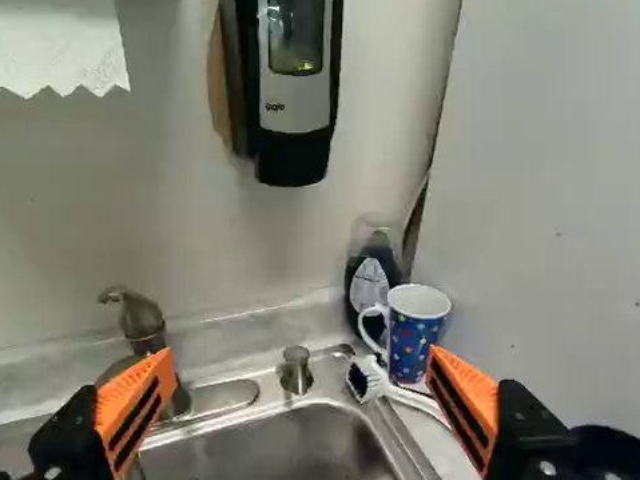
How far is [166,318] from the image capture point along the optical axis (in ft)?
1.599

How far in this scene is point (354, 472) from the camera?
45.7cm

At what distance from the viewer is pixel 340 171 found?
50.7cm

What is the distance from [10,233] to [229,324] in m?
0.311

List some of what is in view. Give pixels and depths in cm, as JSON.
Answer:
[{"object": "smaller blue patterned mug", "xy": [412, 334], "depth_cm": 45.1}, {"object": "soap dispenser", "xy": [295, 68], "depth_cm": 34.2}, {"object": "white brush", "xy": [398, 392], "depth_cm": 45.1}]

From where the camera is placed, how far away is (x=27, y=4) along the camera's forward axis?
18.9 centimetres

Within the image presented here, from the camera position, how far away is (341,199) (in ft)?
1.736

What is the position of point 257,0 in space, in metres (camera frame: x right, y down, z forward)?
(-0.058, -0.215, 0.313)

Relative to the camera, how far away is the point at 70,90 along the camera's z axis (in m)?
0.203

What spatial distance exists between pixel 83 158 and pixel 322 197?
0.320m

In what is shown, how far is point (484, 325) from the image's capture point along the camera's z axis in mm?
421

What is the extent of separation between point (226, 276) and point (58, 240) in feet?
0.746

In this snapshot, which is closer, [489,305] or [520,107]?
[520,107]

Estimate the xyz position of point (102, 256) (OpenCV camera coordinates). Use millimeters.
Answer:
(-300, 22, 419)

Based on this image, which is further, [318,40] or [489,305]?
[489,305]

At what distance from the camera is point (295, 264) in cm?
54.6

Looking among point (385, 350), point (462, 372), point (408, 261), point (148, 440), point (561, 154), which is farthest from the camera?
point (408, 261)

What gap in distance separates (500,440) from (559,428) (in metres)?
0.020
